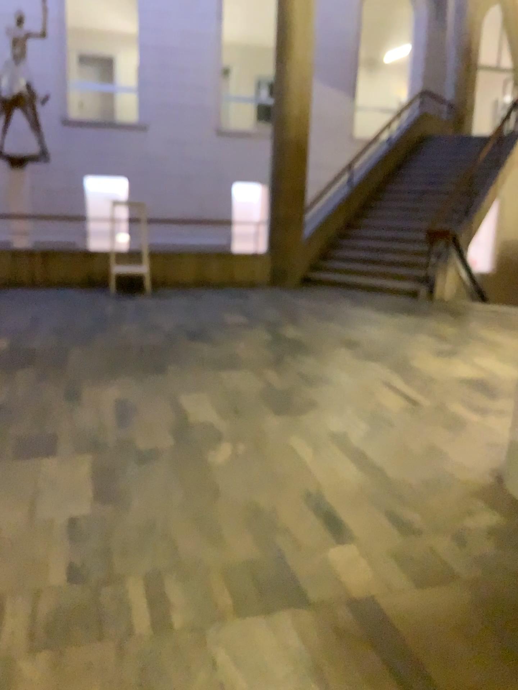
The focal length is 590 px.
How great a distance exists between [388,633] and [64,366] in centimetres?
335

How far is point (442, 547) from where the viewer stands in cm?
239

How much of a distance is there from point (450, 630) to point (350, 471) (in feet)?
3.73

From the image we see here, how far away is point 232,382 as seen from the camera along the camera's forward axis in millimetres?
4336

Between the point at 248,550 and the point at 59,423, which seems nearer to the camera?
the point at 248,550

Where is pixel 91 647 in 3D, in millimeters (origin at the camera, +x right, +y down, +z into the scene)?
(-512, 955, 1808)

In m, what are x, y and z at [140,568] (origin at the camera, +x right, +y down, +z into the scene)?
(-0.44, 0.86, 2.18)

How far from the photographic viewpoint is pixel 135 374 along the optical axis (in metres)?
4.41

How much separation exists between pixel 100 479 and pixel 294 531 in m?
0.99

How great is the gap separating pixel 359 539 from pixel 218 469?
85cm

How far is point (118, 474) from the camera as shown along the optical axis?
9.46 feet

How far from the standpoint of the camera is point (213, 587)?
6.85 feet

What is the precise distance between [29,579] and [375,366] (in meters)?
3.33

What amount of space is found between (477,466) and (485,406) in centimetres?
98

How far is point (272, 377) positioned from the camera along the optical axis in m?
4.51

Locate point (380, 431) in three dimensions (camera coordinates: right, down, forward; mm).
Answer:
(741, 569, 3551)

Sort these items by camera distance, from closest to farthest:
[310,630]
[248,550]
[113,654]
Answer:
[113,654]
[310,630]
[248,550]

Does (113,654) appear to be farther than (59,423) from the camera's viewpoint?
No

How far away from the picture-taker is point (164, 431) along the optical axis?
11.2 feet

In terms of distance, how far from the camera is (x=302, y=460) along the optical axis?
10.2 feet

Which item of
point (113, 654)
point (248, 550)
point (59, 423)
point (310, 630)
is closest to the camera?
point (113, 654)

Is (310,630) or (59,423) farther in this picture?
(59,423)

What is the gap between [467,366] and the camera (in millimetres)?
4879
